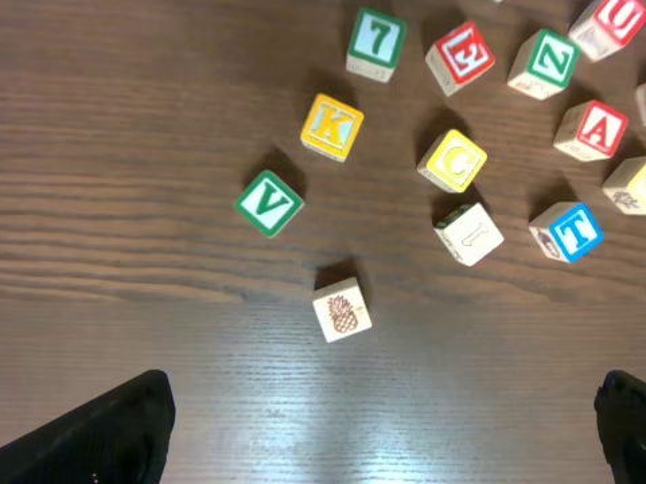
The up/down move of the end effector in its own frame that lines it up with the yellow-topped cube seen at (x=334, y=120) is 23 mm up.
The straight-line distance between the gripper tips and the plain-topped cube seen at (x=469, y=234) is 196 mm.
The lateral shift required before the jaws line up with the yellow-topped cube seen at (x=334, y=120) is 27 mm left.
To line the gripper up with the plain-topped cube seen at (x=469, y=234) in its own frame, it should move 56 mm right and 46 mm down.
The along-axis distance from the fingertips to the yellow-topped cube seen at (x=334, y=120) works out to 197 mm.
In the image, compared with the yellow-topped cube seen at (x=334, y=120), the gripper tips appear lower.
